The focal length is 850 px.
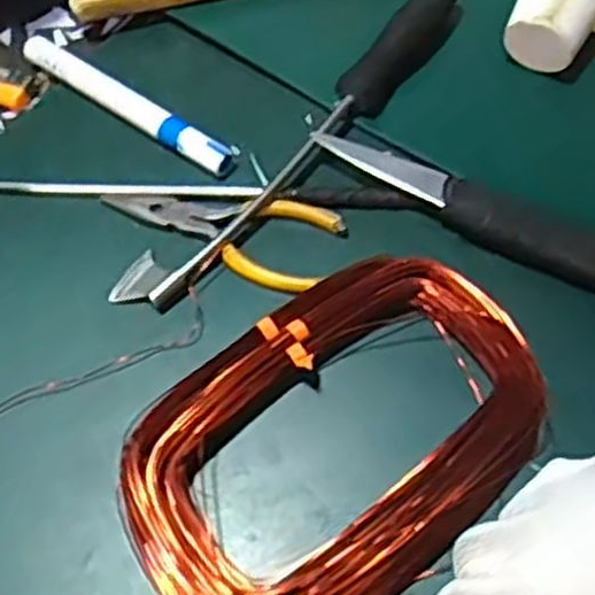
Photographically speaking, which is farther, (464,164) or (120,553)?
(464,164)

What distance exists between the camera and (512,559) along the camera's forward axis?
24.5 centimetres

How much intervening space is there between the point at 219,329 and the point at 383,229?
95mm

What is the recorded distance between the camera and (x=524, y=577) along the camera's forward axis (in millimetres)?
237

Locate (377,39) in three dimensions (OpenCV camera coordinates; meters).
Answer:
(0.044, -0.143, 0.459)

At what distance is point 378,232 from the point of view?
1.406ft

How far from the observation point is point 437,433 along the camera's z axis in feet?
1.263

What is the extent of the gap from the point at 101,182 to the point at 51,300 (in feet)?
0.232

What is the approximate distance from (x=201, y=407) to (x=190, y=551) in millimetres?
56

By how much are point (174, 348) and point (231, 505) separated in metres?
0.075

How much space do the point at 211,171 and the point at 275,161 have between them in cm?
3.3

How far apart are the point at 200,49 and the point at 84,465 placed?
0.793 ft

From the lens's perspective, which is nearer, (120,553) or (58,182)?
(120,553)

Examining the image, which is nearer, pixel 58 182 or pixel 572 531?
pixel 572 531

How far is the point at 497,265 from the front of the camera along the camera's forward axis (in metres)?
0.416

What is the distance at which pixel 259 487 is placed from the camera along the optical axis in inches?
14.93

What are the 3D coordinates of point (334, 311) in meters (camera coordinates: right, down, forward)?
(0.017, 0.006, 0.393)

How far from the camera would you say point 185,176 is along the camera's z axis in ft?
1.471

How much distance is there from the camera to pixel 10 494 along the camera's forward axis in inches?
15.15

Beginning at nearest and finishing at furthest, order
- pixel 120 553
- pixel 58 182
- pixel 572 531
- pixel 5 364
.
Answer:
pixel 572 531, pixel 120 553, pixel 5 364, pixel 58 182

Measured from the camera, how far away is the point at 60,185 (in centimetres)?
45.2

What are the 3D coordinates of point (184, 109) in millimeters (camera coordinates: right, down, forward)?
(-63, -105, 470)

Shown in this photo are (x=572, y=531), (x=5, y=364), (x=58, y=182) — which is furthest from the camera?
(x=58, y=182)
